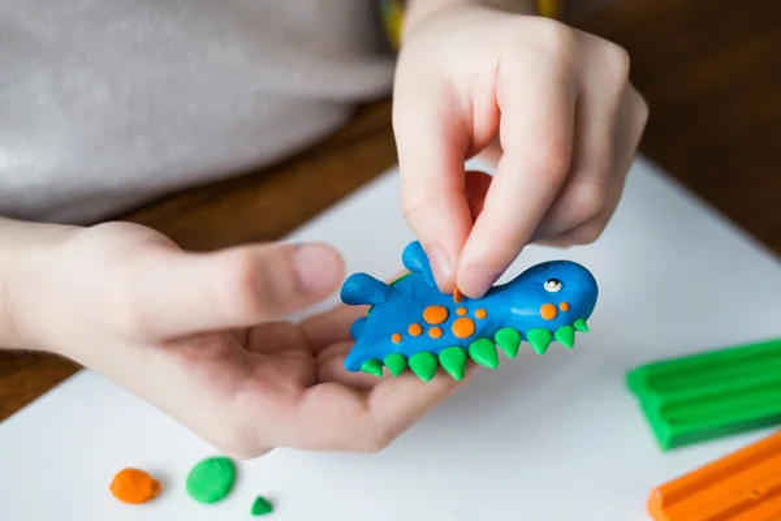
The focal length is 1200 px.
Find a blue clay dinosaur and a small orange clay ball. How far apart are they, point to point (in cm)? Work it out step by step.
Blue clay dinosaur: pixel (461, 319), depth: about 28.1 cm
Small orange clay ball: pixel (134, 486), depth: about 29.7 cm
Offset across the image: about 9.0 cm
Depth offset = 29.7 - 28.1 = 1.6 cm
Distance = sqrt(offset across the image^2 + depth offset^2) = sqrt(9.0^2 + 1.6^2) = 9.1 cm
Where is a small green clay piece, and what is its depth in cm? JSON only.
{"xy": [211, 479], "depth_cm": 30.0}
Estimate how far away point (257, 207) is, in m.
0.355
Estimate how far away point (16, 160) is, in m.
0.327
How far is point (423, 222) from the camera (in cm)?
28.0
